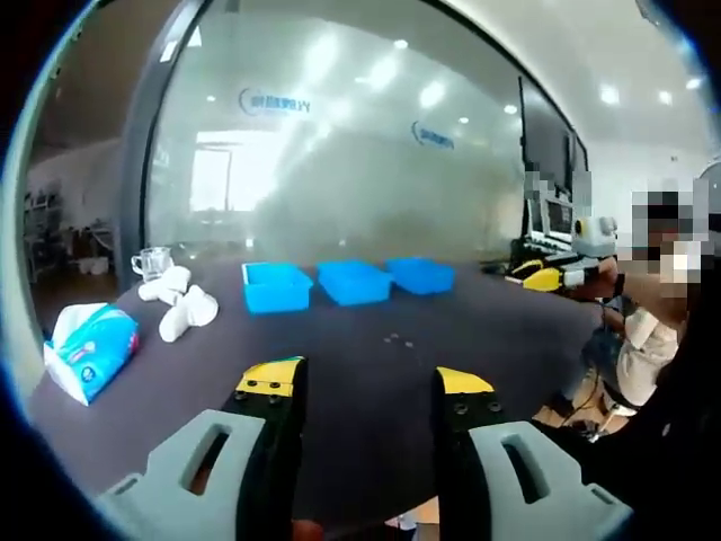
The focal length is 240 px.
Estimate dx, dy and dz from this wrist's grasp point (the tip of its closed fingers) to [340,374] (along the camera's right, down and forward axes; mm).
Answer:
(-27, 76, 118)

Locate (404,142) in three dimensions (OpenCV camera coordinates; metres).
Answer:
(0.144, -0.449, 0.831)

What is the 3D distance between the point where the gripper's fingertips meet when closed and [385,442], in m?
0.102

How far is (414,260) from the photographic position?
685 millimetres

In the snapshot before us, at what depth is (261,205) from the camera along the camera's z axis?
2.168 ft

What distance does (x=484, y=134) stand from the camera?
40.46 inches

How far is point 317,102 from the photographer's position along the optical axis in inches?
25.70

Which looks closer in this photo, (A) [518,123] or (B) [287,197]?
(B) [287,197]

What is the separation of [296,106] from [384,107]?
0.328 m

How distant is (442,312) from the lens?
436 millimetres

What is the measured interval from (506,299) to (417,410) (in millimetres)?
449

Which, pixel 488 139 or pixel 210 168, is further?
pixel 488 139

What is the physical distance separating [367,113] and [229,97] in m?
0.483

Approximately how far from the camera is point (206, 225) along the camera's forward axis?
0.594 meters

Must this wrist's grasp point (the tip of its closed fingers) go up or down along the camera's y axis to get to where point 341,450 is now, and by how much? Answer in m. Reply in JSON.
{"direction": "down", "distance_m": 0.097}

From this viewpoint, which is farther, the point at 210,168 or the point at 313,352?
the point at 210,168

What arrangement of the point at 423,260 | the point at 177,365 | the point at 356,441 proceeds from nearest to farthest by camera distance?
the point at 356,441 → the point at 177,365 → the point at 423,260

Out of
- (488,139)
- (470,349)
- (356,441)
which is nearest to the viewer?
(356,441)

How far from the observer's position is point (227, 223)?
0.623 meters

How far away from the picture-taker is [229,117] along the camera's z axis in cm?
54.3

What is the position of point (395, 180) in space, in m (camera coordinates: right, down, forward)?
(0.106, -0.293, 0.850)

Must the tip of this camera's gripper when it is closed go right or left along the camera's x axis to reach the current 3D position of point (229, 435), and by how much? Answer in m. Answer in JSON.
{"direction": "left", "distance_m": 0.042}

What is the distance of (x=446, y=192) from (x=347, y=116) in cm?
52.6

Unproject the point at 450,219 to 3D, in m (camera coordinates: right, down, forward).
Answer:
(0.368, -0.182, 1.013)

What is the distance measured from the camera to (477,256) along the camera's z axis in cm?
116.1

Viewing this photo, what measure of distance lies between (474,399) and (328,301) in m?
0.402

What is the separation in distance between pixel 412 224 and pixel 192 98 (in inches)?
36.85
